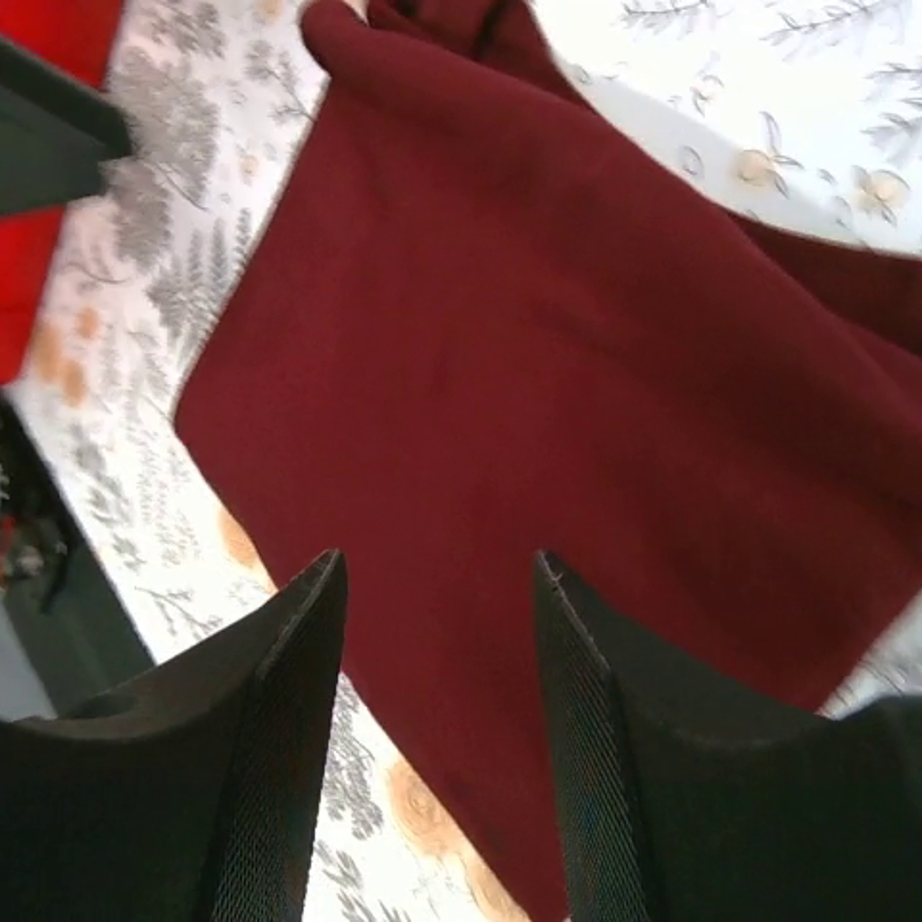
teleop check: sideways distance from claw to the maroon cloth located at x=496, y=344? 1.7 centimetres right.
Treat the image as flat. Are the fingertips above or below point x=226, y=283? Below.
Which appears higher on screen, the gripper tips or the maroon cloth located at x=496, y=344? The maroon cloth located at x=496, y=344.
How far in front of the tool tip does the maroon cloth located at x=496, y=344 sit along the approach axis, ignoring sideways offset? About 9.9 centimetres.
